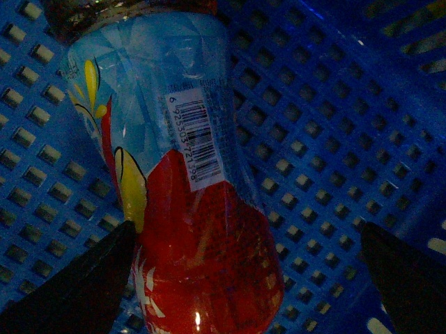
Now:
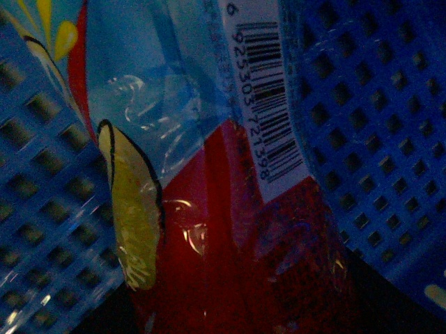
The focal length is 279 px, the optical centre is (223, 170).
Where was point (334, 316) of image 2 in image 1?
moved
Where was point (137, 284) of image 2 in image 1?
on the gripper
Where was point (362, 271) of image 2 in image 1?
on the gripper
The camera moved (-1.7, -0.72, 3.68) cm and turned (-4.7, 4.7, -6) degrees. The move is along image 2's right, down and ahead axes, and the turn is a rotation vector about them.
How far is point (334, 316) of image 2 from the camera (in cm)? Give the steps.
Match in image 1: it moved, so can't triangulate
Depth by eye ≈ 6.5 cm
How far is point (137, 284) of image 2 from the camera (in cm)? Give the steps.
Match in image 1: it moves with the camera, so can't triangulate
Depth by eye ≈ 6.5 cm
